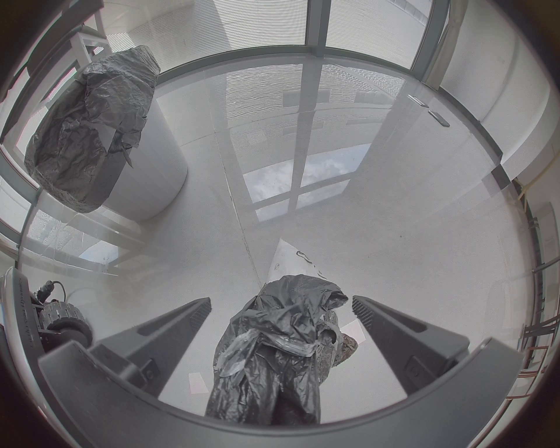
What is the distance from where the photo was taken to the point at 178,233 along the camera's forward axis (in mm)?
235

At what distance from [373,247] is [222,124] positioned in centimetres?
45.5

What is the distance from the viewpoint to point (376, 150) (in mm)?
308

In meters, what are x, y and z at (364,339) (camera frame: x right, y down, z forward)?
(0.125, 0.170, 0.170)

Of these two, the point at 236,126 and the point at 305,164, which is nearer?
the point at 305,164

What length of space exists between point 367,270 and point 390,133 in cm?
41.2

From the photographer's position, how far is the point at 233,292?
0.659 ft

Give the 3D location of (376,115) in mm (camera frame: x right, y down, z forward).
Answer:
(315, -355, 376)

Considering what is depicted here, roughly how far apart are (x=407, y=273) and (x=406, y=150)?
1.113 feet

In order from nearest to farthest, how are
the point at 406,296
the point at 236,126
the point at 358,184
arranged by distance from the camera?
the point at 406,296, the point at 358,184, the point at 236,126

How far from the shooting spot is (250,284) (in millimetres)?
205

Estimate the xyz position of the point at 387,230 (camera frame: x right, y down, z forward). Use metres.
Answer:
(0.189, 0.011, 0.231)

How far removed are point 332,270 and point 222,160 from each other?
297 millimetres

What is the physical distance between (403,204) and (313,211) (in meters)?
0.196

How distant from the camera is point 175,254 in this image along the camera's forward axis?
221mm

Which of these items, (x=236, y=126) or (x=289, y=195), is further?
(x=236, y=126)

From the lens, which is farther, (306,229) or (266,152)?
(266,152)

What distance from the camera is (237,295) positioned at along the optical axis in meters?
0.200

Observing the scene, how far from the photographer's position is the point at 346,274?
208 millimetres

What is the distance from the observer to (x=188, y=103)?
1.383 ft

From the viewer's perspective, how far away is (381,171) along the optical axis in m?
0.282

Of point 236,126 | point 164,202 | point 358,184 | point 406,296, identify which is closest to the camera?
point 406,296

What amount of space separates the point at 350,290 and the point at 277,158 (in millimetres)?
272
